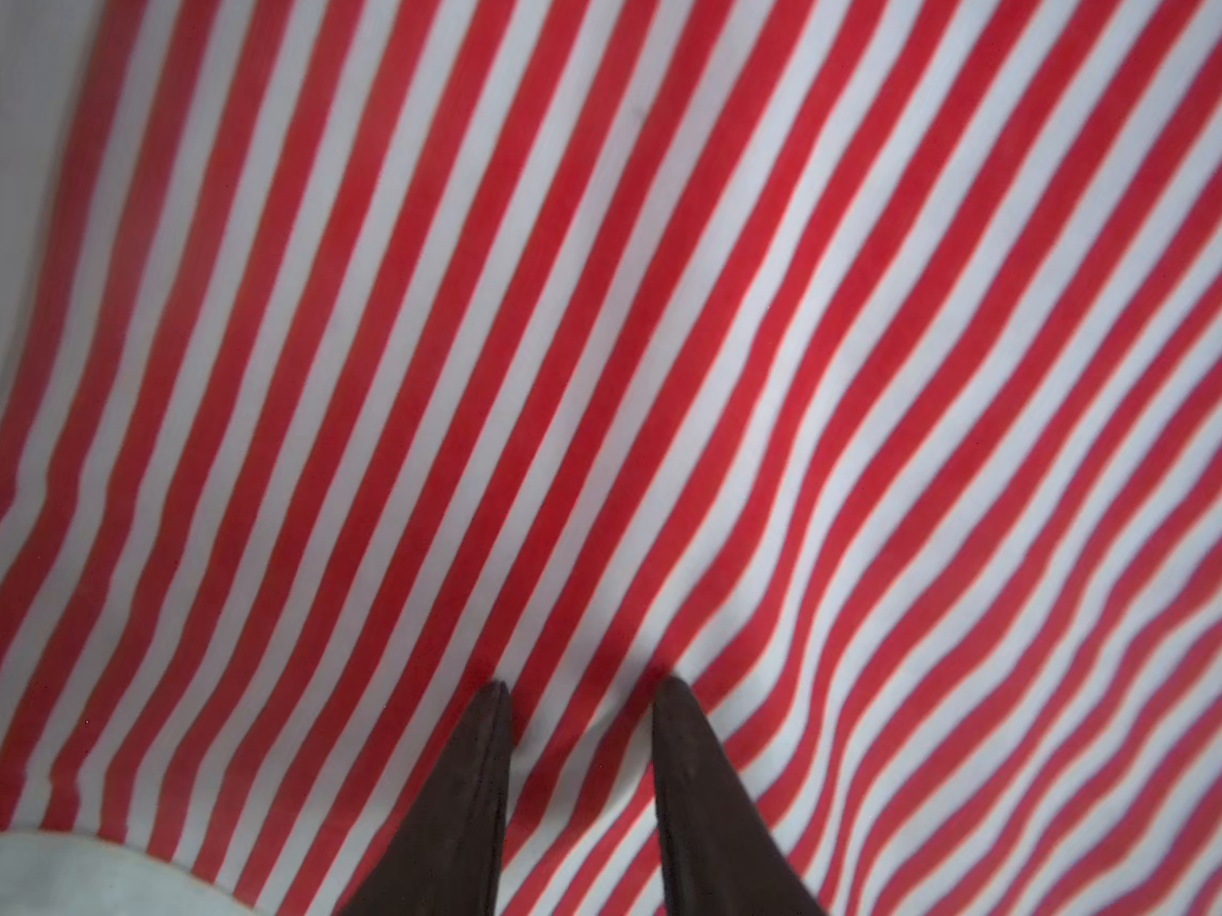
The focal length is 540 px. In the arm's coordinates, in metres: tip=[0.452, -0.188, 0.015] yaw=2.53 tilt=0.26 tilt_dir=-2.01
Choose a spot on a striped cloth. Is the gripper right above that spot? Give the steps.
Striped cloth: at (739, 316)
Spot straight below the gripper: (571, 700)
Error right in the picture: about 0.026 m
Error up in the picture: about 0.066 m
Picture right, in the arm's axes = (cos(yaw), sin(yaw)) = (cos(2.53), sin(2.53)) = (-0.819, 0.574)
Picture up, in the arm's axes = (-sin(yaw), cos(yaw)) = (-0.574, -0.819)
Move = error right * picture right + error up * picture up = 0.026 * (-0.819, 0.574) + 0.066 * (-0.574, -0.819) = (-0.059, -0.039) m
Goal = tip + move = (0.452, -0.188) + (-0.059, -0.039) = (0.393, -0.227) m
Distance to move = sqrt((-0.059)^2 + (-0.039)^2) = 0.071 m
Lined up (within 0.02 m)? 0.071 >= 0.02, so no
